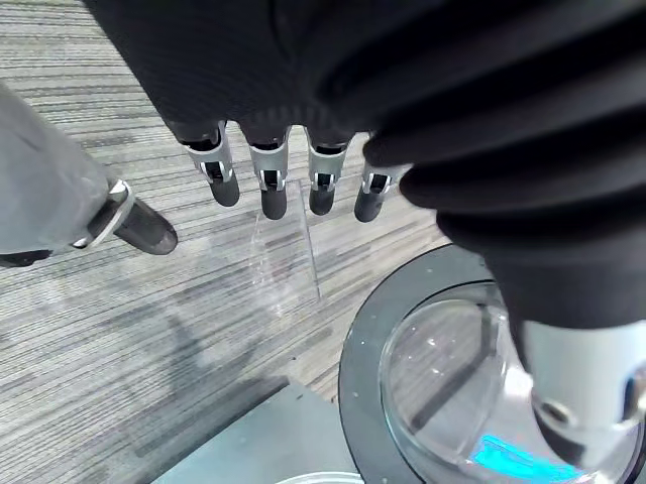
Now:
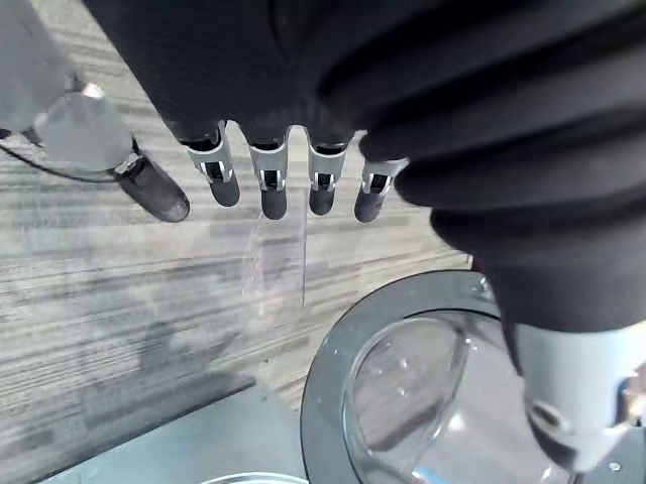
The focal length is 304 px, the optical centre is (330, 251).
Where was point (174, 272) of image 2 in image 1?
[183, 295]
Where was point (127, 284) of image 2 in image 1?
[141, 317]
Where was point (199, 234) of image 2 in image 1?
[200, 251]
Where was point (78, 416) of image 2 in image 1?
[127, 449]
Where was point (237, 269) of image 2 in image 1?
[246, 277]
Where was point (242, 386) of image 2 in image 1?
[276, 388]
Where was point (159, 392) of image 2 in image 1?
[198, 410]
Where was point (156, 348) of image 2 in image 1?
[185, 370]
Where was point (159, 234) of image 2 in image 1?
[160, 261]
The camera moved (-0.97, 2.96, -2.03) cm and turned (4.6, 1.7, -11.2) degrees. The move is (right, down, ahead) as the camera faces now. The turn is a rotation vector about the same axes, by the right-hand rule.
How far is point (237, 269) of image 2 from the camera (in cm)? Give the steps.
Same point in image 1: (246, 277)
Lens distortion: small
Without the rotation = (246, 277) rotated by (-4.6, -1.7, 11.2) degrees = (230, 284)
Parallax in y = 284 - 269 = 15 px
Pixels from centre = 284 - 251 = 33 px
Depth = (focal length * move down - pixels from centre * move ahead) / parallax = (304 * 2.96 - 33 * (-2.03)) / 15 = (899.84 - (-66.99)) / 15 = 966.83 / 15 = 64.5 cm
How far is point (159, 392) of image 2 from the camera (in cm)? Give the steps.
Same point in image 1: (198, 410)
Lens distortion: small
Without the rotation = (198, 410) rotated by (-4.6, -1.7, 11.2) degrees = (148, 413)
Parallax in y = 413 - 392 = 21 px
Pixels from centre = 413 - 251 = 162 px
Depth = (focal length * move down - pixels from centre * move ahead) / parallax = (304 * 2.96 - 162 * (-2.03)) / 21 = (899.84 - (-328.86)) / 21 = 1228.7 / 21 = 58.5 cm
